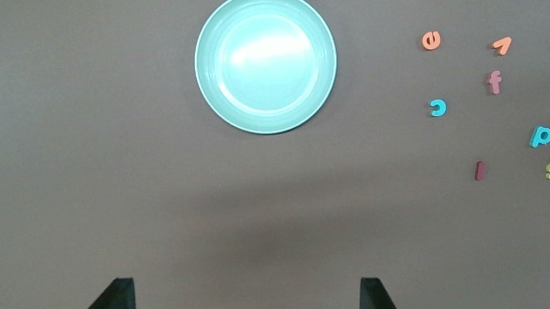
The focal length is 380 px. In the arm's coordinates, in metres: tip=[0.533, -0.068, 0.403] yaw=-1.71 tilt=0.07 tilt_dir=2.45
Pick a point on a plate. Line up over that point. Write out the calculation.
Plate: pixel (266, 58)
Where the gripper would land: (276, 142)
Gap right in the picture ≈ -0.012 m
Gap up in the picture ≈ 0.123 m
Picture right, in the arm's axes = (cos(yaw), sin(yaw)) = (cos(-1.71), sin(-1.71)) = (-0.139, -0.990)
Picture up, in the arm's axes = (-sin(yaw), cos(yaw)) = (0.990, -0.139)
Move = gap right · picture right + gap up · picture up = -0.012 · (-0.139, -0.990) + 0.123 · (0.990, -0.139) = (0.123, -0.005) m
Target = tip + move = (0.533, -0.068) + (0.123, -0.005) = (0.656, -0.073) m
Distance to move = √(0.123² + (-0.005)²) = 0.123 m
Already lined up (within 0.02 m)? 0.123 ≥ 0.02, so no
